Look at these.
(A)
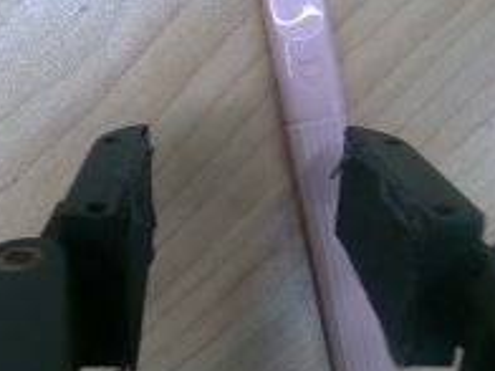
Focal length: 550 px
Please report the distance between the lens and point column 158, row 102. roughly 118mm
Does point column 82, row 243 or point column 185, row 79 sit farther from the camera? point column 185, row 79
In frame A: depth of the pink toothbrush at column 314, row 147 roughly 123mm
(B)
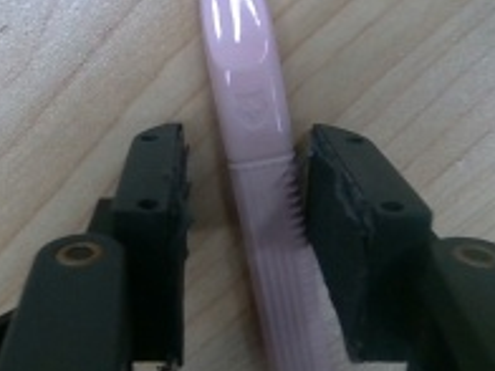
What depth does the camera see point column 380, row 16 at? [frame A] roughly 120mm
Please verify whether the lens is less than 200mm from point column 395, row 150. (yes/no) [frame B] yes
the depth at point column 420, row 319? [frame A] roughly 78mm
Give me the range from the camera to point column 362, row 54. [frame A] roughly 122mm
